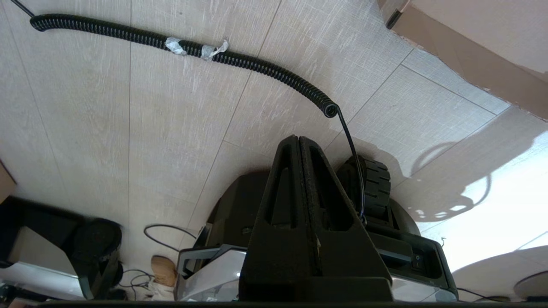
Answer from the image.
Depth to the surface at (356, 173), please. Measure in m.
~0.513 meters

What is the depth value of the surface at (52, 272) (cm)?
~86.6 centimeters

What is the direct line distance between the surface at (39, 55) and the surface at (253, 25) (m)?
~0.406 meters

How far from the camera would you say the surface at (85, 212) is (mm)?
~995 millimeters

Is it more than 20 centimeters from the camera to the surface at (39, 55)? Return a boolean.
true

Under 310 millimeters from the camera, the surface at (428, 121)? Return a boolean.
false

